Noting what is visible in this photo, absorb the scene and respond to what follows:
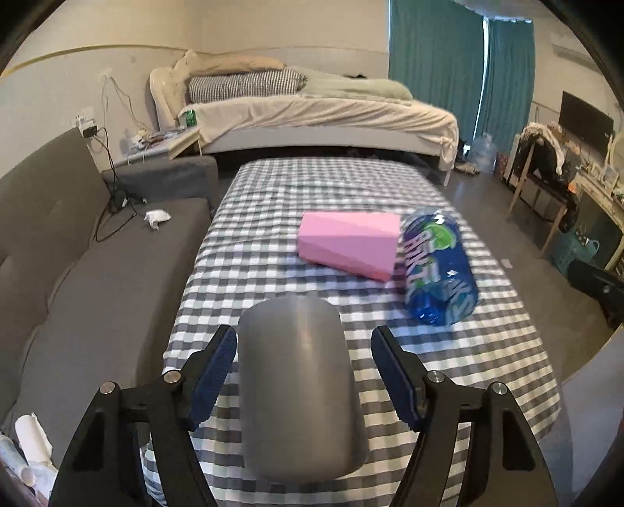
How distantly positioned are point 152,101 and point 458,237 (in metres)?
1.81

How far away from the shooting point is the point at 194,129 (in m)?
1.14

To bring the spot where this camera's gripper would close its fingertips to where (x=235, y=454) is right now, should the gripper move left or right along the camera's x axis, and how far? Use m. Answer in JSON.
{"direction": "left", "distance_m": 0.046}

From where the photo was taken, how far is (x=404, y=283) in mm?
234

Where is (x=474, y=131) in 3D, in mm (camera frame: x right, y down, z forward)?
(2525, -2002, 2434)

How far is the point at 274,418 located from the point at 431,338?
160 millimetres

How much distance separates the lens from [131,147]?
0.89m

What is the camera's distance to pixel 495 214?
4.405ft

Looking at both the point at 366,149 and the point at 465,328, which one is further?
the point at 366,149

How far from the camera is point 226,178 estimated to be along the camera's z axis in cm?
159.9

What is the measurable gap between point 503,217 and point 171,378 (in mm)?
2068

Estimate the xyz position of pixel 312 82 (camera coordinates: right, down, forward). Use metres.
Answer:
(0.074, -1.495, 1.529)

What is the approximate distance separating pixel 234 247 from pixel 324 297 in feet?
0.41

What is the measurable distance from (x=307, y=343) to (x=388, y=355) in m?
0.04

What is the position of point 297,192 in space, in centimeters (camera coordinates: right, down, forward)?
(-0.9, -12.0, 37.4)

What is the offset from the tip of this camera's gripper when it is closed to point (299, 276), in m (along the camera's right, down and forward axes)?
(-0.004, -0.025, 0.113)

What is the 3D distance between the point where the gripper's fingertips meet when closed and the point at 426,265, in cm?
11.6

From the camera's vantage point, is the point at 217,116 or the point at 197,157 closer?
the point at 197,157

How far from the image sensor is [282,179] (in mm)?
416

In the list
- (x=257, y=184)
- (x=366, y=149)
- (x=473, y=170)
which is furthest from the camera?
(x=473, y=170)

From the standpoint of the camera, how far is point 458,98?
2.14 metres

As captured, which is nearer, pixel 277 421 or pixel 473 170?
pixel 277 421

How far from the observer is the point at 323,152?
174.0cm

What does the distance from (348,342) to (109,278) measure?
0.67 meters

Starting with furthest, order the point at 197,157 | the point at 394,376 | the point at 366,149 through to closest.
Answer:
the point at 366,149 → the point at 197,157 → the point at 394,376

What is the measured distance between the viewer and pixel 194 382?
71 mm

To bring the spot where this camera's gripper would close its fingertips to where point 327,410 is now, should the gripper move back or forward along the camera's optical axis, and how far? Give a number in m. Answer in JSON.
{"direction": "back", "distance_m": 0.035}
